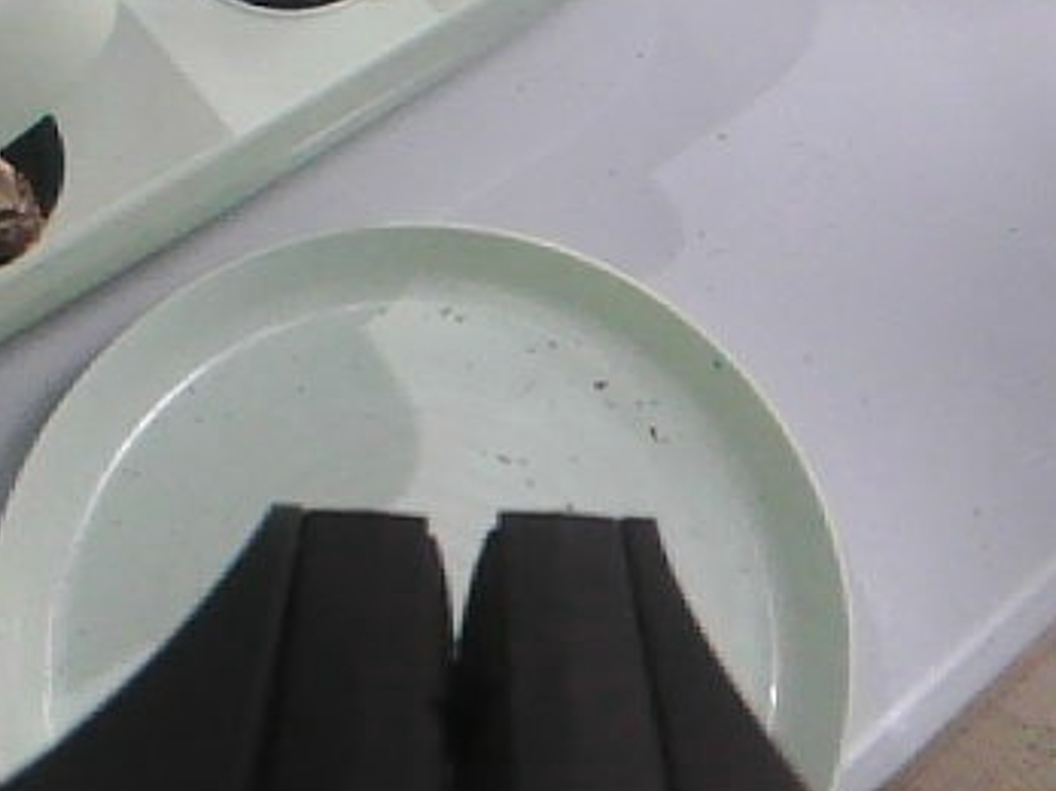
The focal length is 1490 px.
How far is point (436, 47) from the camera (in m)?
0.347
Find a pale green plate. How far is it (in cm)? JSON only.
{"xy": [458, 378], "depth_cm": 35.8}
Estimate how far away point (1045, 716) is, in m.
1.163
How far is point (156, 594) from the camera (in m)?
0.328
